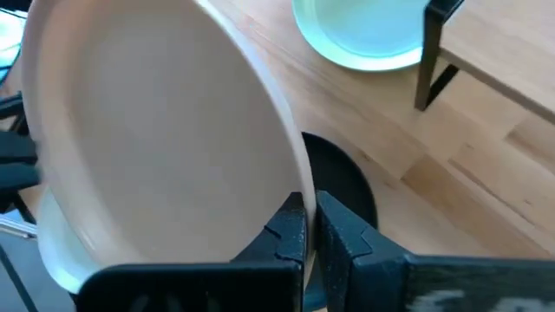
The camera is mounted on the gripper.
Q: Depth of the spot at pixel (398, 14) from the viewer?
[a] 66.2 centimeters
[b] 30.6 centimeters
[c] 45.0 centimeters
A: [b] 30.6 centimeters
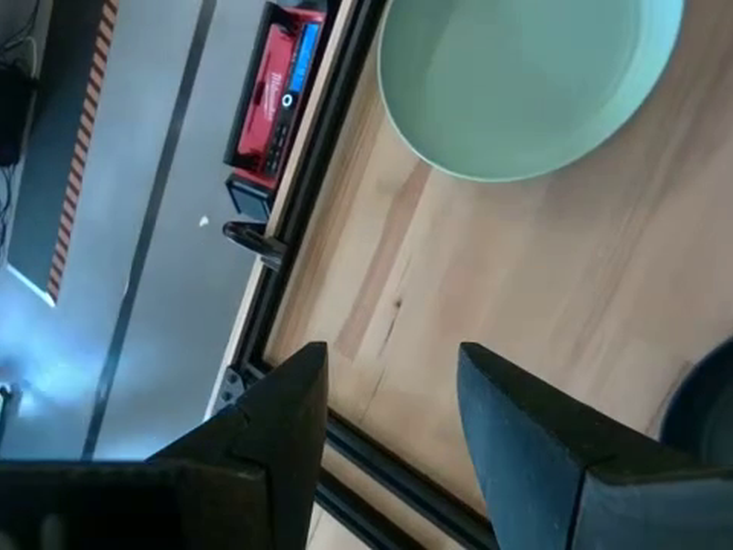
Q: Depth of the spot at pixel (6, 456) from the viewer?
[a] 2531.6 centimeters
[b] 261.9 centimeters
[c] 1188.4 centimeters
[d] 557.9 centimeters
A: [b] 261.9 centimeters
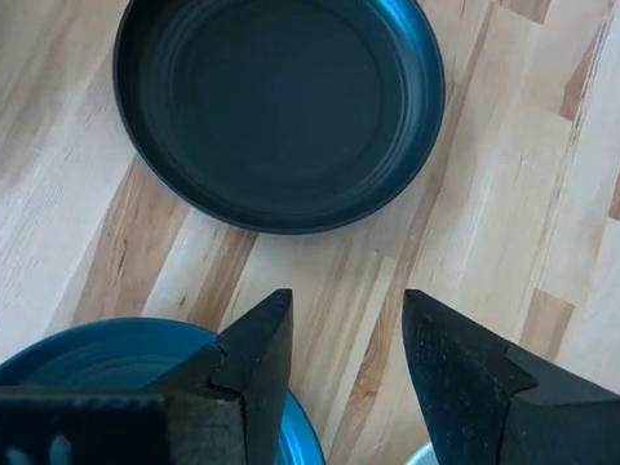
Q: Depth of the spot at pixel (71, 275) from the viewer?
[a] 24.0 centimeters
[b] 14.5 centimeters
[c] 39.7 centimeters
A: [a] 24.0 centimeters
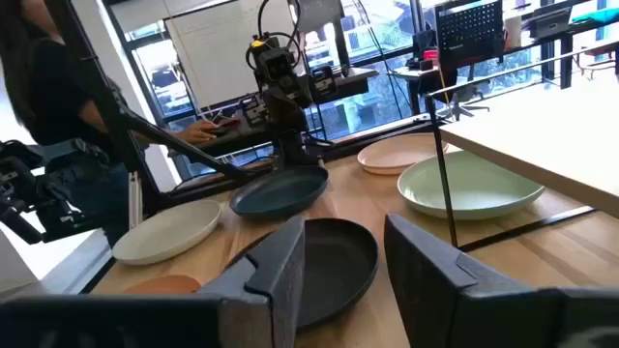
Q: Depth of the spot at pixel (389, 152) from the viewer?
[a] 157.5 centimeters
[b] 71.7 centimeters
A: [b] 71.7 centimeters
